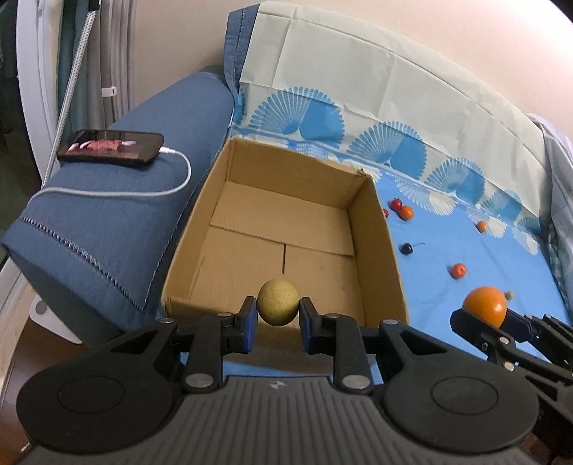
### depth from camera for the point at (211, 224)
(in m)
0.447 m

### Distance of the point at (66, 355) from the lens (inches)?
22.4 in

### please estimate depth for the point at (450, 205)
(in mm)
763 mm

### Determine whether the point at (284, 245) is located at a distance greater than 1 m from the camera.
no

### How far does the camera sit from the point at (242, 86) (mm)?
647 mm

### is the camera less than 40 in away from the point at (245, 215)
yes

